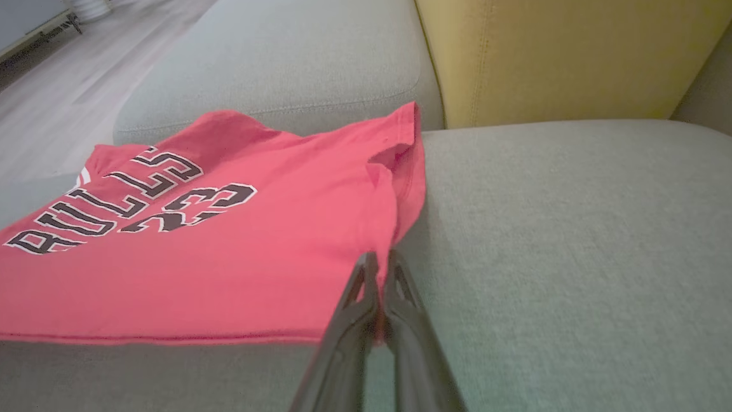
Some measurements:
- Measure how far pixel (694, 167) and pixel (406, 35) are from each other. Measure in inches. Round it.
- ~19 inches.
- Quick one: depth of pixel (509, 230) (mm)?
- ~224 millimeters.
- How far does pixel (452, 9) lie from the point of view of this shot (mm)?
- ~431 millimeters.
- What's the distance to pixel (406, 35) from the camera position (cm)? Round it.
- ~59 centimeters.
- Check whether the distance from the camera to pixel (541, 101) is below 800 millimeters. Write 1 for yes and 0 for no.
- 1
